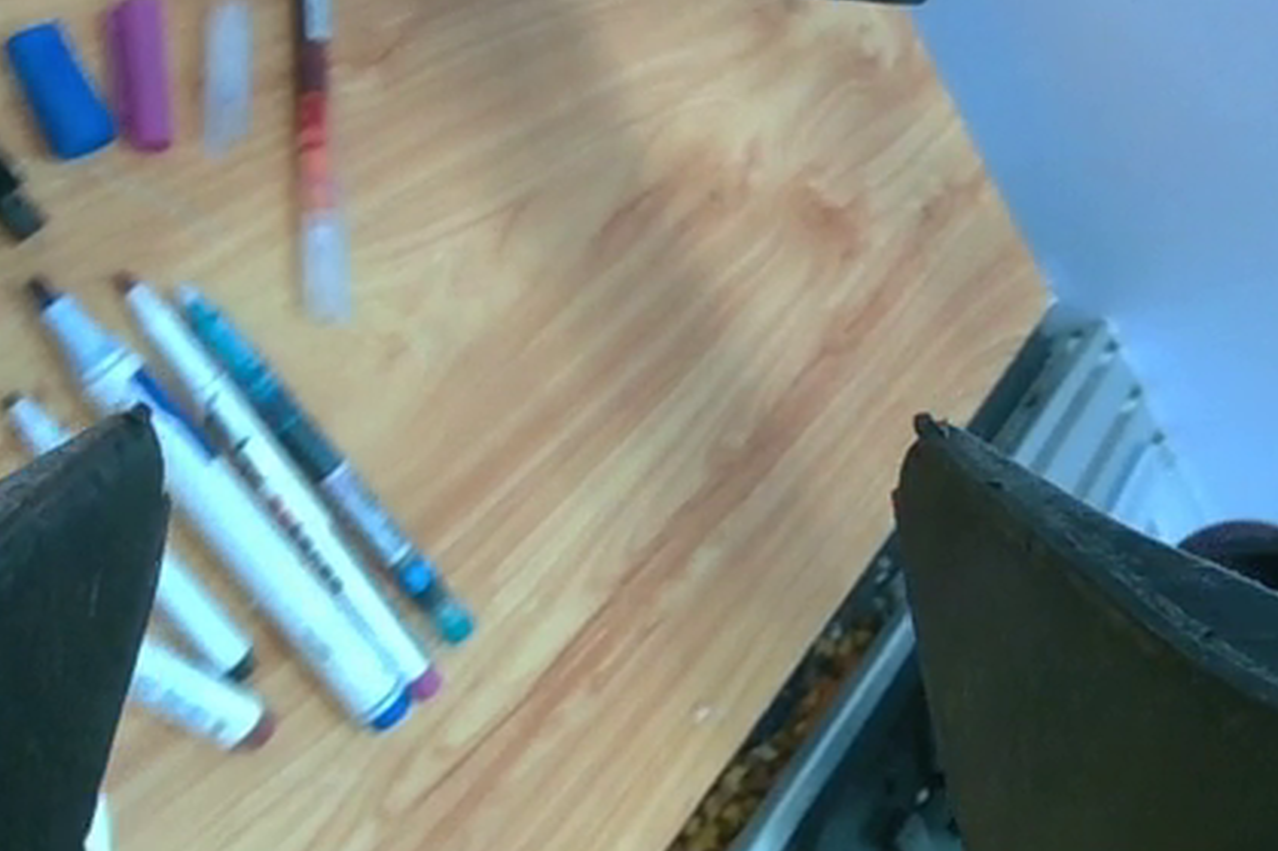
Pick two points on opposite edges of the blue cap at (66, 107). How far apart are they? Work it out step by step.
Actual span ≈ 3.4 cm
Opposite edges: (27, 29), (90, 155)
Span in pixels = √((90 − 27)² + (155 − 29)²) = 141 px
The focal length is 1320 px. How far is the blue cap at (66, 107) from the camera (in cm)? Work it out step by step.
Distance = focal length × actual span ÷ span in pixels = 1320 × 3.4 ÷ 141 = 31.8 cm
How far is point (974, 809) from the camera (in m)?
0.123
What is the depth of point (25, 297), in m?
0.307
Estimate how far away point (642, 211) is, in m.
0.474
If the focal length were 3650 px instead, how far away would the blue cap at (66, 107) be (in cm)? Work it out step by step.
Distance = focal length × actual span ÷ span in pixels = 3650 × 3.4 ÷ 141 = 88.0 cm
